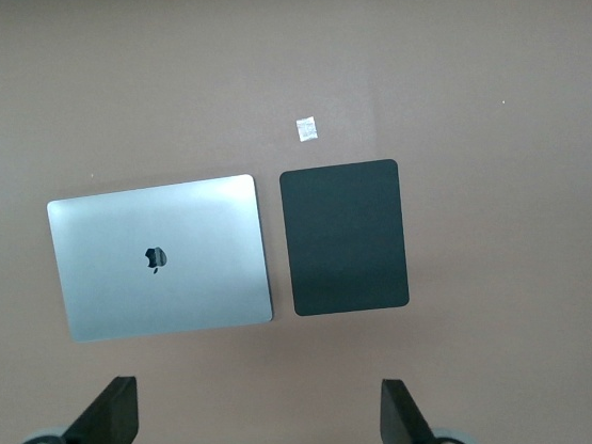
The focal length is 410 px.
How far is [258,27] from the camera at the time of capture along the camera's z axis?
22.00 inches

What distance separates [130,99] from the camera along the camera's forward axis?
574 millimetres

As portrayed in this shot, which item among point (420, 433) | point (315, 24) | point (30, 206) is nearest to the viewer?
point (420, 433)

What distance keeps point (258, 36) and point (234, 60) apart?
4.5 cm

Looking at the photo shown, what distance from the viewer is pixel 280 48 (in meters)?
0.56

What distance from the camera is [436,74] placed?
1.825 feet

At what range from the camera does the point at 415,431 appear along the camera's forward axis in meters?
0.11

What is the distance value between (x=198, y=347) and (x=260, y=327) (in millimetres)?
98

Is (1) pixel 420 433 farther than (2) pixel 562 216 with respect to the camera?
No

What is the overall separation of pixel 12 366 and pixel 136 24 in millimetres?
545

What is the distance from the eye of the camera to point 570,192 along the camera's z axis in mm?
565

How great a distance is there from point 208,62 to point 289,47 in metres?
0.11

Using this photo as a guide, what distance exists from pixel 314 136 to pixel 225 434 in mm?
463

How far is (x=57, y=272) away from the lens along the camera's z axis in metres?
0.60

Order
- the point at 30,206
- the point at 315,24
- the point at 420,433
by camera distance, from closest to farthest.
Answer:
1. the point at 420,433
2. the point at 315,24
3. the point at 30,206

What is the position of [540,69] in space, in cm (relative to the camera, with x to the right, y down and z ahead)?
(32.1, -20.0, 55.1)

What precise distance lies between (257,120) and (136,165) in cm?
18.5

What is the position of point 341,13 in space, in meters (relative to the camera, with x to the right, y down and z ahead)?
(0.061, -0.276, 0.553)

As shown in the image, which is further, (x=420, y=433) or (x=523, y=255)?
(x=523, y=255)

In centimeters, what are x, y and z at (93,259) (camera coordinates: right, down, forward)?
(-29.4, 5.5, 58.9)

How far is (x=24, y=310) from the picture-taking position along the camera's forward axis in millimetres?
610

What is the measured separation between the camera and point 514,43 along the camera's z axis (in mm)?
549

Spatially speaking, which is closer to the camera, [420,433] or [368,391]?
[420,433]
